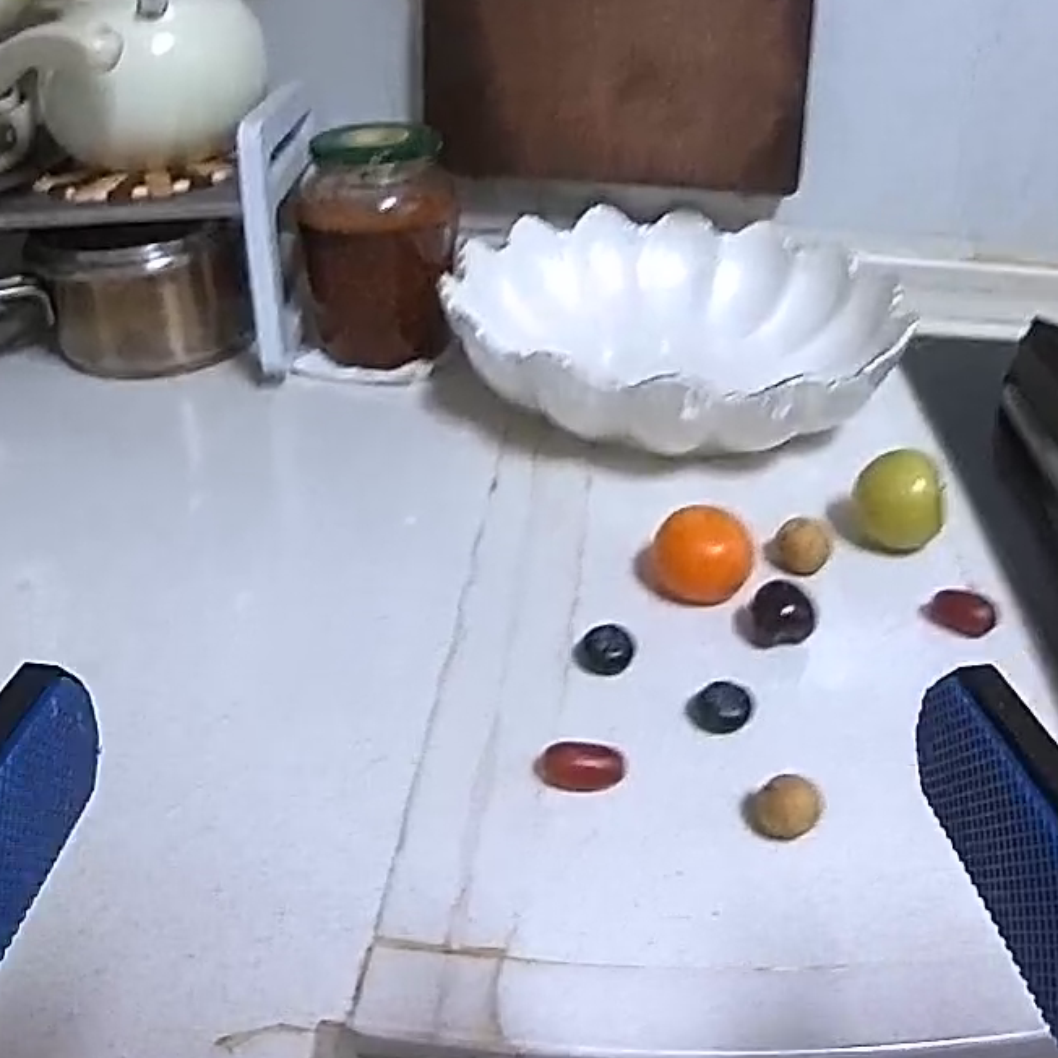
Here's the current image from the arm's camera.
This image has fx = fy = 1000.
Discarding the one that sits higher in the picture, which of the jar or the green fruit @ (896,498) is kept?
Answer:
the green fruit
Which side of the jar, right or left, should a spoon go if it must sit between the jar and the green fruit @ (896,498) in the picture?
Answer:
right
If the image were flipped left-to-right, on which side of the green fruit @ (896,498) would the jar be, left or right?
Answer:
right
Which half of the picture would contain the part of the rack @ (270,210), left or right, after a flip that keeps the left and right edges where they are?
Answer:
left
